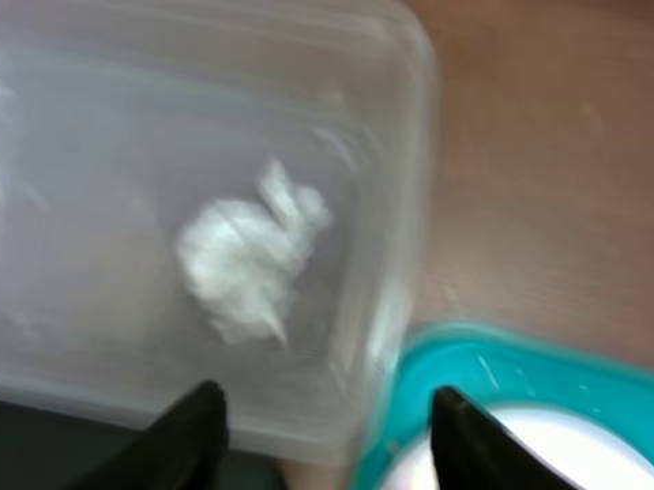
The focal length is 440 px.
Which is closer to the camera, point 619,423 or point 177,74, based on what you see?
point 619,423

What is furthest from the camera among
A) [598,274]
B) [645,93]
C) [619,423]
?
[645,93]

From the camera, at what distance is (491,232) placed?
0.281m

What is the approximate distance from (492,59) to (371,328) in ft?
0.670

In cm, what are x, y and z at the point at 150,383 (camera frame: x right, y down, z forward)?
(-10.4, 8.1, 26.0)

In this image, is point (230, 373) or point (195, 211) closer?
point (230, 373)

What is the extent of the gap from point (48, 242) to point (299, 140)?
0.171m

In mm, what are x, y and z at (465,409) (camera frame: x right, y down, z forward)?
(25, 29, 79)

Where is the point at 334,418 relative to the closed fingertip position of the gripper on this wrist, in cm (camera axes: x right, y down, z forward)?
(0.5, 6.7, 16.3)

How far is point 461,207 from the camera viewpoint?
284 millimetres

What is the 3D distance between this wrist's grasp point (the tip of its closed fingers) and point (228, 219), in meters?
0.171

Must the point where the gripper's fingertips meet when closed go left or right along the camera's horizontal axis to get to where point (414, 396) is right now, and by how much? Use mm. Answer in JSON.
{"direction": "right", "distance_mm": 52}

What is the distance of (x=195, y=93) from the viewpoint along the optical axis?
0.973ft

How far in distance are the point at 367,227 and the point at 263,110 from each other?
0.343ft

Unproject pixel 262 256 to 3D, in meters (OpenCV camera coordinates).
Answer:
(-0.037, 0.007, 0.256)

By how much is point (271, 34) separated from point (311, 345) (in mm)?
207

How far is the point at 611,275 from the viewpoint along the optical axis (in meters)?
0.276

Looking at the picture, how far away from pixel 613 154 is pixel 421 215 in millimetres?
138

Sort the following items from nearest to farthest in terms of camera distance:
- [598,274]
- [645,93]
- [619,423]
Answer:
[619,423] < [598,274] < [645,93]

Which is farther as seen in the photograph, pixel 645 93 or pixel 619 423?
pixel 645 93

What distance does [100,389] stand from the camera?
259mm

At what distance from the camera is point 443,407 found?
85 millimetres

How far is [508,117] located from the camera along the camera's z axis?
29.7 centimetres

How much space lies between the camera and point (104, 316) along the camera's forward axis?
0.878 ft

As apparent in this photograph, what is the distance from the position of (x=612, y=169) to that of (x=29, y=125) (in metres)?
0.388

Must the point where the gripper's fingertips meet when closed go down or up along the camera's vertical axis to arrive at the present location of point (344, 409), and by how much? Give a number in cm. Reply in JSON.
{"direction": "down", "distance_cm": 6.2}

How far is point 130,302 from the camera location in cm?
26.9
